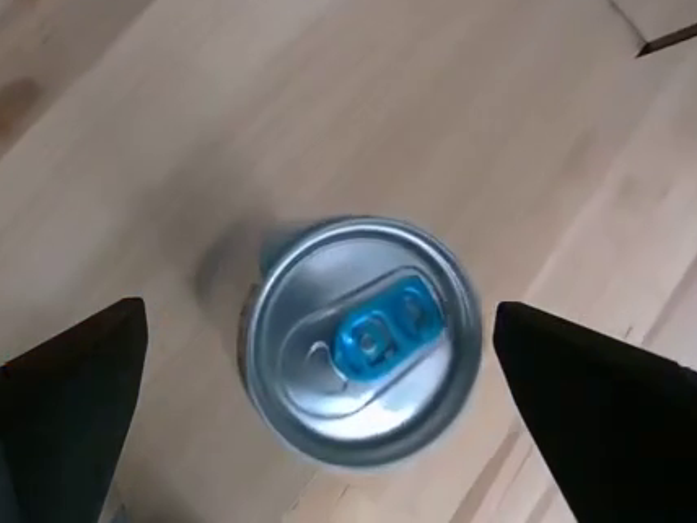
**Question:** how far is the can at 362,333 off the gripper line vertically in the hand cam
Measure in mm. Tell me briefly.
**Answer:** 3 millimetres down in the wrist view.

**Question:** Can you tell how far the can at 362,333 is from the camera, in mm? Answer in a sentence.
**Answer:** Its depth is about 110 millimetres.

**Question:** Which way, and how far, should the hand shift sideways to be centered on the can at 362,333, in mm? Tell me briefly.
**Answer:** Probably 6 millimetres to the right.

